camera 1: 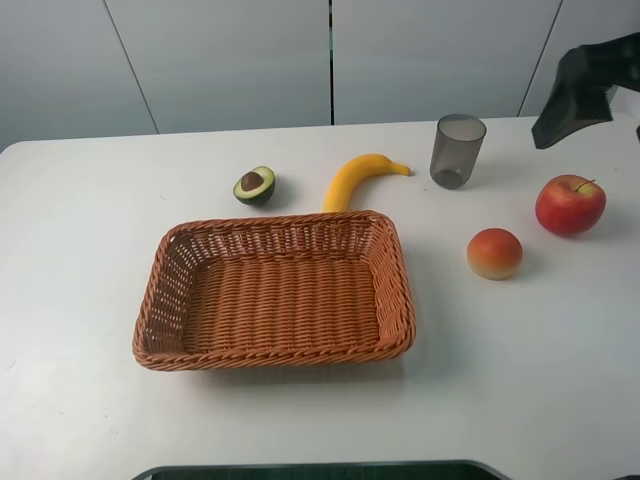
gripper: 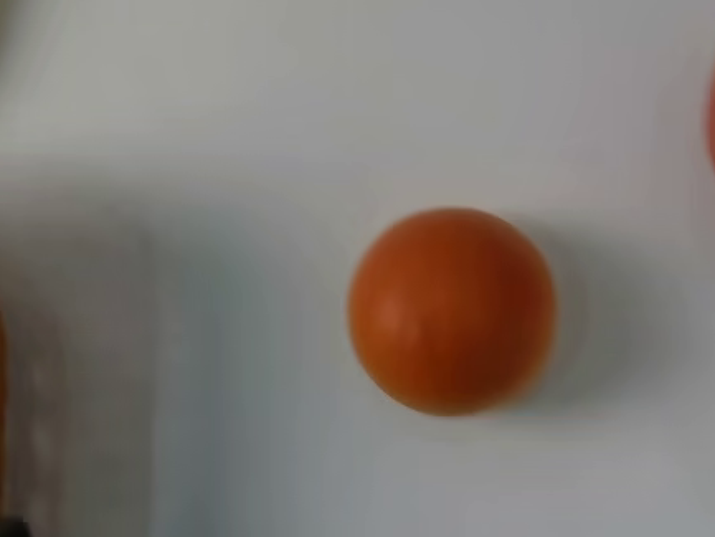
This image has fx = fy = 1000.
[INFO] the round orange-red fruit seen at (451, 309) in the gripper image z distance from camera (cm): 31.4
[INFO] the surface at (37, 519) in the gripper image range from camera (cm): 39.1
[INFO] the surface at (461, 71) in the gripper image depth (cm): 38.2
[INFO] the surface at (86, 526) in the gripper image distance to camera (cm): 38.8
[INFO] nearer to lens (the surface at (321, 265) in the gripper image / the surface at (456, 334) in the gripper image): surface at (456, 334) in the gripper image
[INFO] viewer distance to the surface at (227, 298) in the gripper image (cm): 38.7
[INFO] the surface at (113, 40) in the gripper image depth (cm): 40.3
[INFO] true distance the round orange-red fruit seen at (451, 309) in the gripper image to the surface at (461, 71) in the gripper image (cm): 11.1
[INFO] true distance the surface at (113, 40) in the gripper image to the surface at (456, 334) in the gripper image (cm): 19.0
